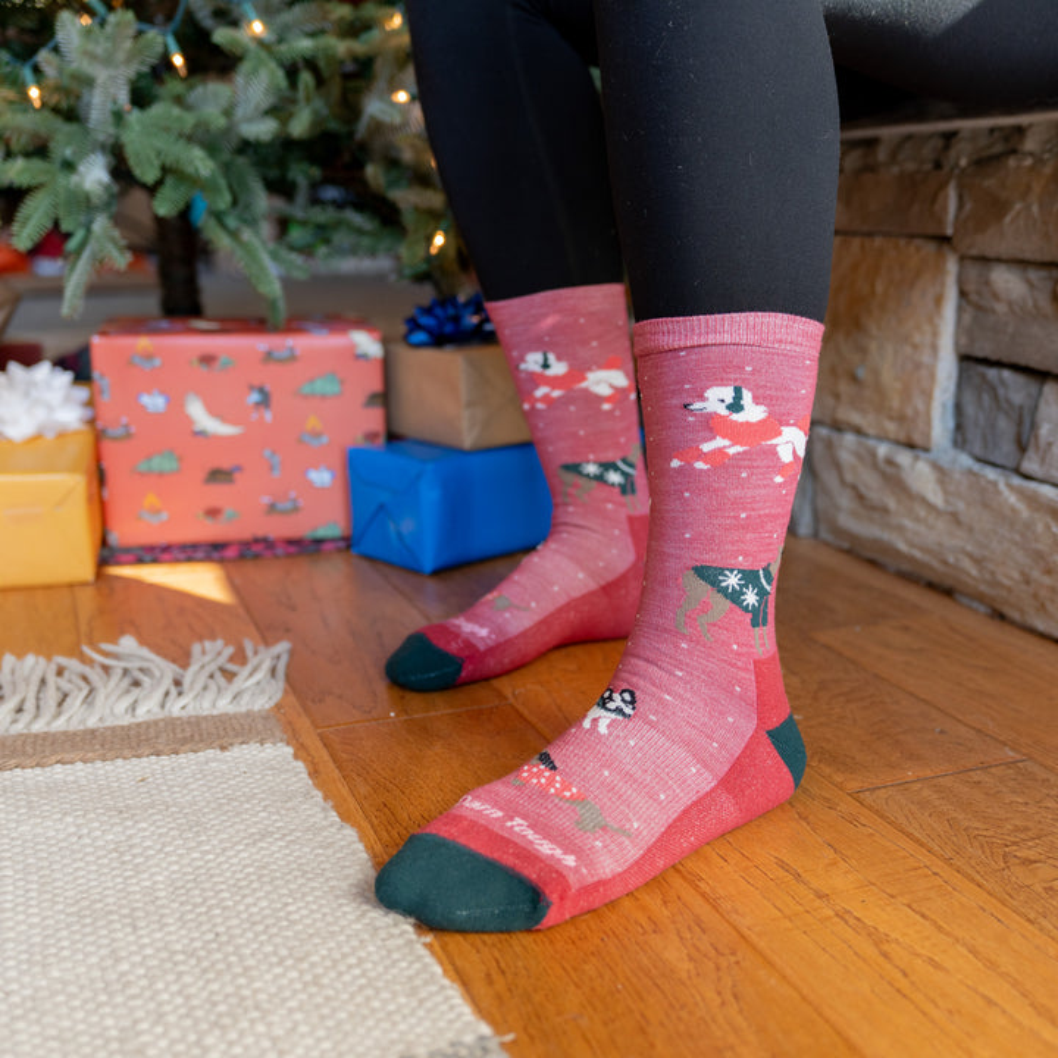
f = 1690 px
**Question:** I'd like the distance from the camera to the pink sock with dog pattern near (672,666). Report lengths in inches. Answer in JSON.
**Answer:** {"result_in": 35.3}

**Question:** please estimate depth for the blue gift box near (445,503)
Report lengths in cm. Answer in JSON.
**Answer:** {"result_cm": 135.2}

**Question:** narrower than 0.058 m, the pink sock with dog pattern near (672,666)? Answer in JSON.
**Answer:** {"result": false}

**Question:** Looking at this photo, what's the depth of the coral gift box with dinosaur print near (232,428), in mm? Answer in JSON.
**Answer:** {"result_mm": 1406}

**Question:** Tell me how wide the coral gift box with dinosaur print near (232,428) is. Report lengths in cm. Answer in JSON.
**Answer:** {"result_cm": 23.8}

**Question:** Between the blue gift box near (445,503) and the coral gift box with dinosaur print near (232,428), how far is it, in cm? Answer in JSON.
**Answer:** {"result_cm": 19.8}

